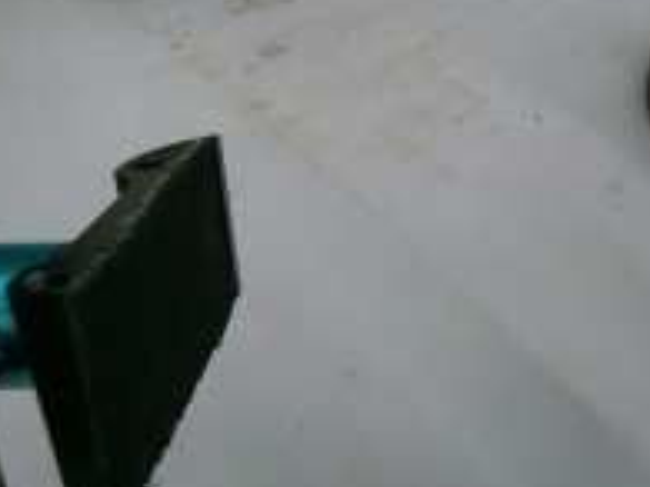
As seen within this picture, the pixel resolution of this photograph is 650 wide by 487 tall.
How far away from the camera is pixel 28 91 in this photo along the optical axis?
0.221m

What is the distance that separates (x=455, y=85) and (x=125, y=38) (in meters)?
0.105

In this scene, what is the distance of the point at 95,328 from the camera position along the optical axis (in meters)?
0.074

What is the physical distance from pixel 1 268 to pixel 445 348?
8.7cm

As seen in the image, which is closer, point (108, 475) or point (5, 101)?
point (108, 475)

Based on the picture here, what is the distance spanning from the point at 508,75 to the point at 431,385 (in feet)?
0.343

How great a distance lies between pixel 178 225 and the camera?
9.3cm

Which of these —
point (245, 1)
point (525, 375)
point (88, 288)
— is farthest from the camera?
point (245, 1)

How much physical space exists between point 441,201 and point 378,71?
56mm

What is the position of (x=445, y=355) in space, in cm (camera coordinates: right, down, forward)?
(2.5, 2.3, 14.7)

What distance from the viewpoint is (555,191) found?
0.566 ft

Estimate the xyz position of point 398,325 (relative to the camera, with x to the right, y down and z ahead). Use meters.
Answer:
(0.016, 0.017, 0.153)

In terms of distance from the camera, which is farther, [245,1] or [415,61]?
[245,1]

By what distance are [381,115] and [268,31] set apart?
0.056 meters

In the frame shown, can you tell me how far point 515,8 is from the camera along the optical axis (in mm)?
228

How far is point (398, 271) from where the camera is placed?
0.533 ft

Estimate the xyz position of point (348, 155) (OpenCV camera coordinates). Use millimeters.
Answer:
(7, -23, 189)

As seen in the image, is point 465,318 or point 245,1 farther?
point 245,1

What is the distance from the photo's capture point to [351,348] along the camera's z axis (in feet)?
0.494

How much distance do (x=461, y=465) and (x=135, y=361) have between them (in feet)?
0.237

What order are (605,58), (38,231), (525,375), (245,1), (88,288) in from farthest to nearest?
(245,1), (605,58), (38,231), (525,375), (88,288)

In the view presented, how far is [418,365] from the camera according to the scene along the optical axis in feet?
0.479

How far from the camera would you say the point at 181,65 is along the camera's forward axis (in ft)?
0.732
